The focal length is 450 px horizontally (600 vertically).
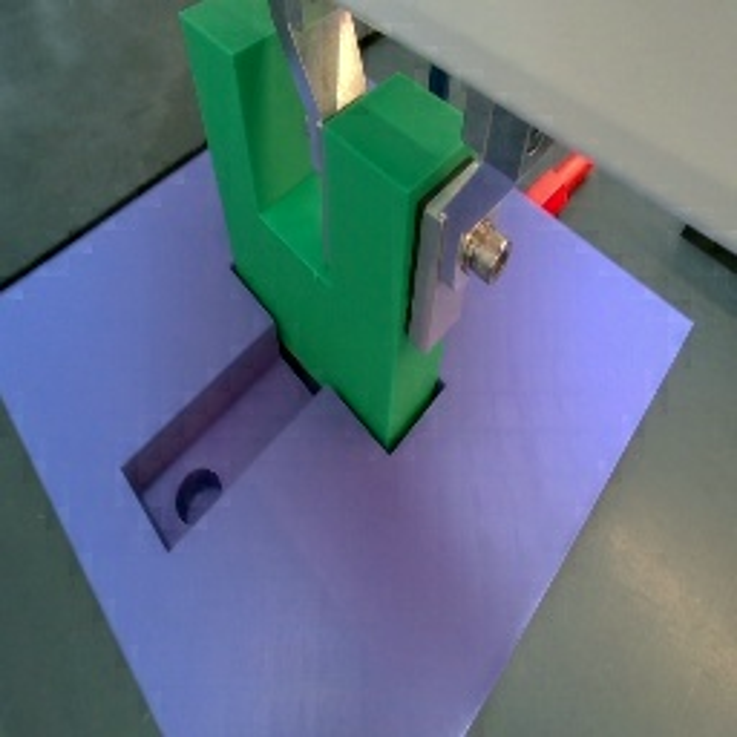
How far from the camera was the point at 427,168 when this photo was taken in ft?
0.347

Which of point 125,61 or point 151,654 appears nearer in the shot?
point 151,654

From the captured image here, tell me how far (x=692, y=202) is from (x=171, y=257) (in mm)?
208

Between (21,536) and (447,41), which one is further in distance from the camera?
(21,536)

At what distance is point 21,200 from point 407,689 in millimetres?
300

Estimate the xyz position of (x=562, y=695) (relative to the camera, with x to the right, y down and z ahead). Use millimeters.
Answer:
(84, 100, 184)

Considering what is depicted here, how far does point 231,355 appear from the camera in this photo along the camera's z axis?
0.625 feet

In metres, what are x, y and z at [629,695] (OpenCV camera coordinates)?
(0.111, 0.100, 0.184)

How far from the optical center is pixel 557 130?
65 millimetres

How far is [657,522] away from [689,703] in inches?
2.28

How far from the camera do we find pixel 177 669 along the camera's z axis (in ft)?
0.459

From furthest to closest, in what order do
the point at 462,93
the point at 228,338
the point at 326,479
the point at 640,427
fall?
1. the point at 462,93
2. the point at 640,427
3. the point at 228,338
4. the point at 326,479

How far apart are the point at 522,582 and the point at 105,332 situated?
0.184 metres

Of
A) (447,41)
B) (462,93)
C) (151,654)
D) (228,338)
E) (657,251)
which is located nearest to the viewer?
(447,41)

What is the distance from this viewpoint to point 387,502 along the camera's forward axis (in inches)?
6.43

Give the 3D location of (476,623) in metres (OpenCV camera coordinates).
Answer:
(0.038, 0.061, 0.146)

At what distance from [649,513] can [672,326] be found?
7.0 centimetres

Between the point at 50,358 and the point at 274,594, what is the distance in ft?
0.412

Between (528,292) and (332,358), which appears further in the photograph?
(528,292)

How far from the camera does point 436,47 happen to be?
0.074 meters

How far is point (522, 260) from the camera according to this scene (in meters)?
0.214

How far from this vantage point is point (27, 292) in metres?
0.204

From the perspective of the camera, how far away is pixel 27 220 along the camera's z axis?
0.275m
